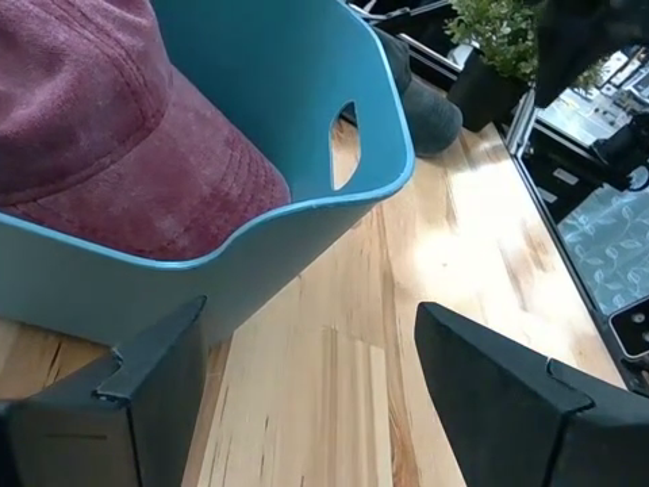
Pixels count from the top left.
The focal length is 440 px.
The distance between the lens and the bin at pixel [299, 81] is 23 centimetres.
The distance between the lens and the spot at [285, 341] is 22 centimetres.
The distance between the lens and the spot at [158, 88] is 16 centimetres.
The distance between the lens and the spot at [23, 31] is 12 centimetres.
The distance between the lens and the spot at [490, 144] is 57 centimetres.
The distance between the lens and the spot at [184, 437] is 8 centimetres.
